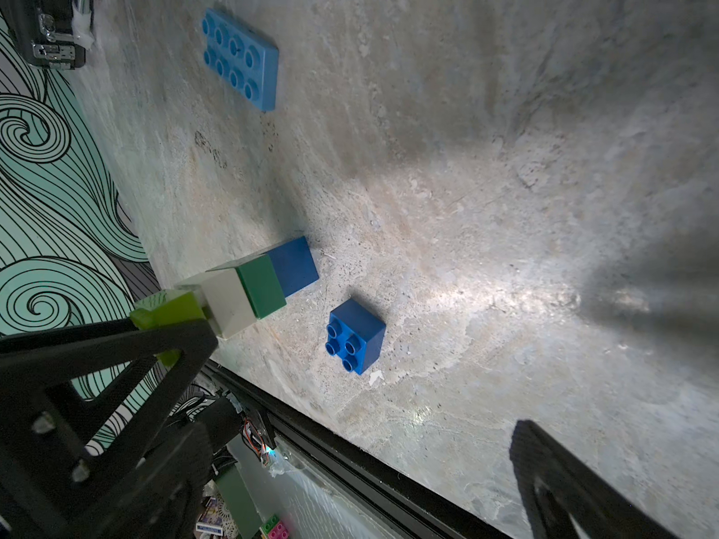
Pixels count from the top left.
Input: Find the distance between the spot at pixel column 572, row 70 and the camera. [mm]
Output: 92
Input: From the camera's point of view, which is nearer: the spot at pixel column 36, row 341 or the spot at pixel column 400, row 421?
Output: spot at pixel column 36, row 341
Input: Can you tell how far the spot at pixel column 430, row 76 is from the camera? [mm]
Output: 120
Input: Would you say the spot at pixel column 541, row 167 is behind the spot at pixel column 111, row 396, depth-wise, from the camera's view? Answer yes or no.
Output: no
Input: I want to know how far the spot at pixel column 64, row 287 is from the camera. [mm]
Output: 589
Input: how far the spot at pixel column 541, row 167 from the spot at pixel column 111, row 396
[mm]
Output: 243
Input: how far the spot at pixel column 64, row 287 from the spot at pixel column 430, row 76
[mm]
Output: 777
